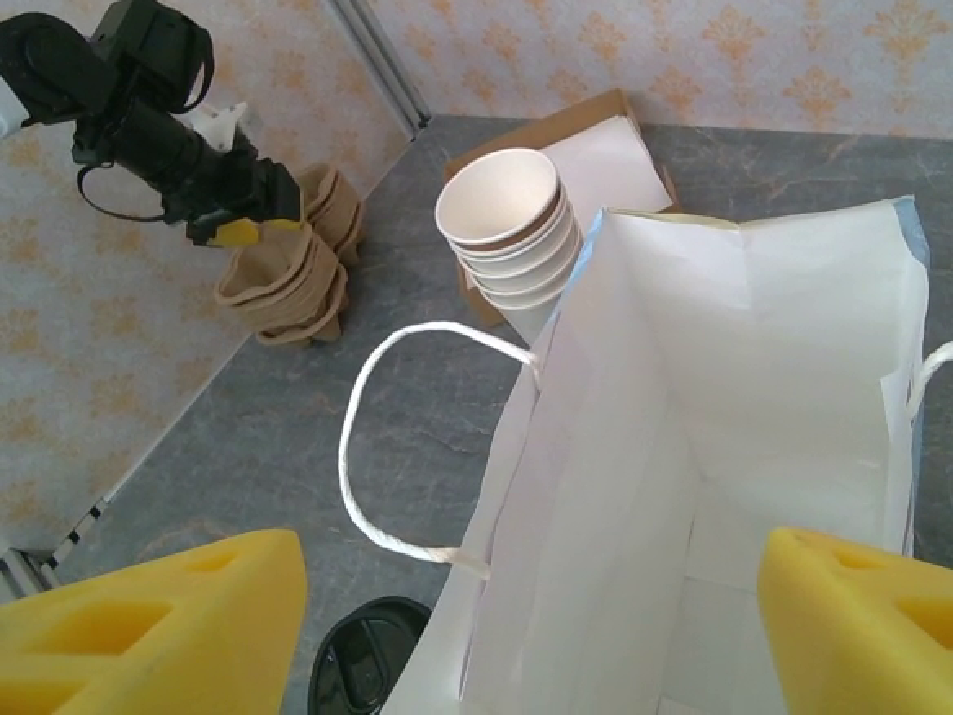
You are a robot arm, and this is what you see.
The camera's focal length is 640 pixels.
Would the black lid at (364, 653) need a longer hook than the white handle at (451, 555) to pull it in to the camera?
Yes
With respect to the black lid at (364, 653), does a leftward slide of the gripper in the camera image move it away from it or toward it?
Toward it
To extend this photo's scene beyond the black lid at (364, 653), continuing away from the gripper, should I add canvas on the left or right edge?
Left
